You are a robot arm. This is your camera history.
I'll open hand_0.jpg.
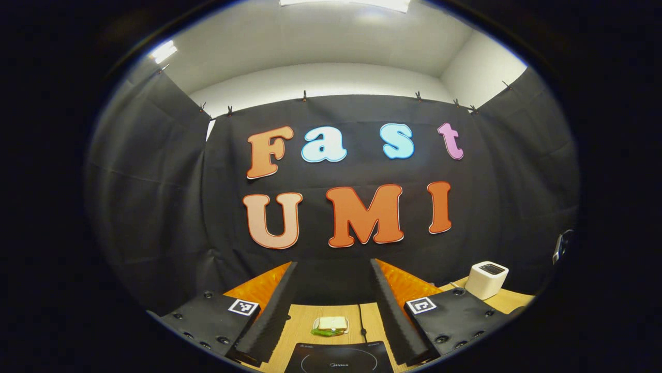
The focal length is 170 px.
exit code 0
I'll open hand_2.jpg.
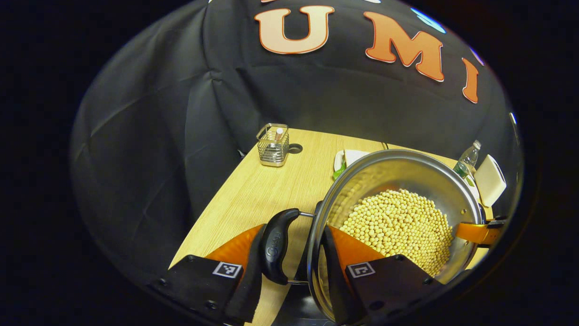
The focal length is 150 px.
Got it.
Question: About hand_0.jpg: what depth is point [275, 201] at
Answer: 72.8 centimeters

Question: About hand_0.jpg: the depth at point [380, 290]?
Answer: 9.1 centimeters

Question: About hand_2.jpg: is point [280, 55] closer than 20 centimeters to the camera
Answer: No

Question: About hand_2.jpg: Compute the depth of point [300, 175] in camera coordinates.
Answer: 41.5 centimeters

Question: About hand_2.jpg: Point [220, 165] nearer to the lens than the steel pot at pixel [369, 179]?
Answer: No

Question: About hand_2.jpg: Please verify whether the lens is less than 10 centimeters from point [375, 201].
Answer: No

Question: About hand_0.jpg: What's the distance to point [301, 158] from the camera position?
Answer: 74.4 centimeters

